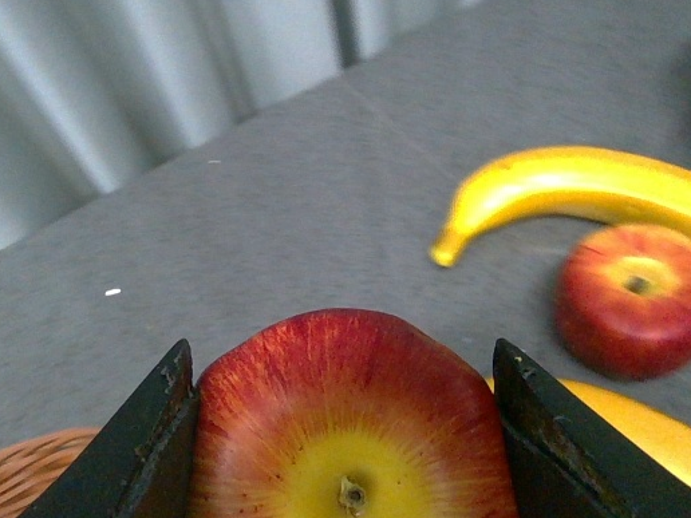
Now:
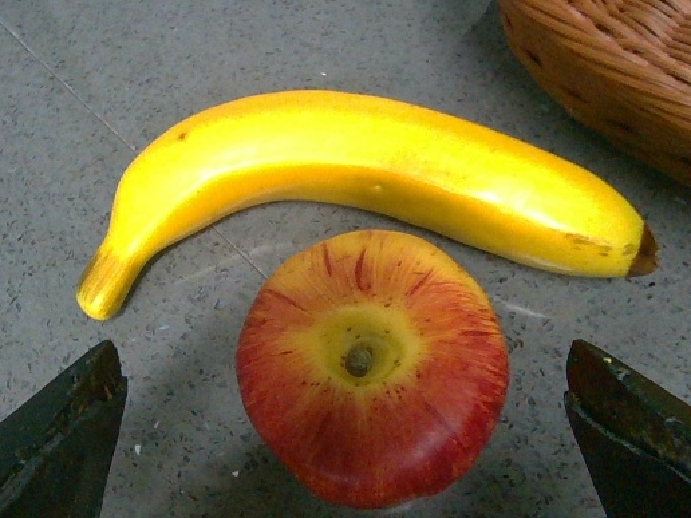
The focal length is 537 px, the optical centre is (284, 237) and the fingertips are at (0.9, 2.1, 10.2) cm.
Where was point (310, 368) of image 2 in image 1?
[609, 282]
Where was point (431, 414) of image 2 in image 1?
[687, 311]
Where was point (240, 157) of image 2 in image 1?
[542, 182]
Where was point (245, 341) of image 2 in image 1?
[568, 269]
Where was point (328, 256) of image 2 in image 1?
[620, 233]
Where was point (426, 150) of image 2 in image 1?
[673, 188]
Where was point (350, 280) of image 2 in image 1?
[634, 245]
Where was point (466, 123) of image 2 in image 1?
out of view
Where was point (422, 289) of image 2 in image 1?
[678, 253]
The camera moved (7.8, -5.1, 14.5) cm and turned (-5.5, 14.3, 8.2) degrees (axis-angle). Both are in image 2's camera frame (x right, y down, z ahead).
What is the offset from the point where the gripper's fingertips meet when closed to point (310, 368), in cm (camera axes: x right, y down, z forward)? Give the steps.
Same point in image 1: (609, 282)
Lens distortion: small
Corrected for the turn = (609, 282) rotated by (5.5, -14.3, -8.2) degrees = (447, 195)
Parallax in y = 195 - 368 = -173 px
Pixels from centre = 195 - 237 = -42 px
Depth = (focal length × move down - pixels from centre × move ahead) / parallax = (537 × (-5.1) - (-42) × 14.5) / (-173) = (-2738.7 - (-609)) / (-173) = -2129.7 / (-173) = 12.3 cm
Right of the camera = (x - centre x) × depth / focal length = (310 - 284) × 12.3 / 537 = 0.6 cm
Down from the camera = (y - centre y) × depth / focal length = (368 - 237) × 12.3 / 537 = 3.0 cm
From the fingertips = (right, down, depth) - fingertips = (0.6, 3.0, 12.3) - (0.9, 2.1, 10.2) = (-0.3, 0.9, 2.1) cm
Between the fingers? no
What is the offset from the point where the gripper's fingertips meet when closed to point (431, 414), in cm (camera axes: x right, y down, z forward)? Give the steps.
Same point in image 1: (687, 311)
Lens distortion: small
Corrected for the turn = (687, 311) rotated by (5.5, -14.3, -8.2) degrees = (509, 211)
Parallax in y = 211 - 414 = -203 px
Pixels from centre = 211 - 237 = -26 px
Depth = (focal length × move down - pixels from centre × move ahead) / parallax = (537 × (-5.1) - (-26) × 14.5) / (-203) = (-2738.7 - (-377)) / (-203) = -2361.7 / (-203) = 11.6 cm
Right of the camera = (x - centre x) × depth / focal length = (431 - 284) × 11.6 / 537 = 3.2 cm
Down from the camera = (y - centre y) × depth / focal length = (414 - 237) × 11.6 / 537 = 3.8 cm
From the fingertips = (right, down, depth) - fingertips = (3.2, 3.8, 11.6) - (0.9, 2.1, 10.2) = (2.3, 1.7, 1.4) cm
Between the fingers? no
